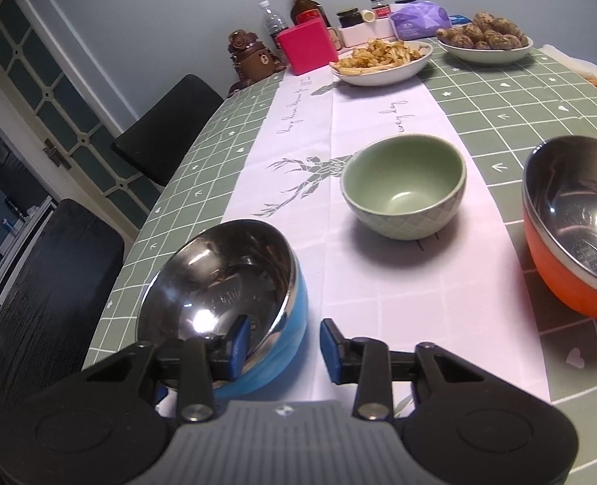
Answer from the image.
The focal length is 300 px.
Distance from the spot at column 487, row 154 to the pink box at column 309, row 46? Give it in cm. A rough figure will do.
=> 55 cm
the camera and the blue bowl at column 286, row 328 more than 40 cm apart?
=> No
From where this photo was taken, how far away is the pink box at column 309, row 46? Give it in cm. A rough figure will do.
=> 62 cm
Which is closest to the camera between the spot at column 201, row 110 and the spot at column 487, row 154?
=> The spot at column 487, row 154
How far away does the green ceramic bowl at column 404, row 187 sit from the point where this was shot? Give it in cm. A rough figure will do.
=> 25 cm
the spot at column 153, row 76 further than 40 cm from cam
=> Yes
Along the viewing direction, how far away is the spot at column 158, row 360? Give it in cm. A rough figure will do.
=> 8 cm
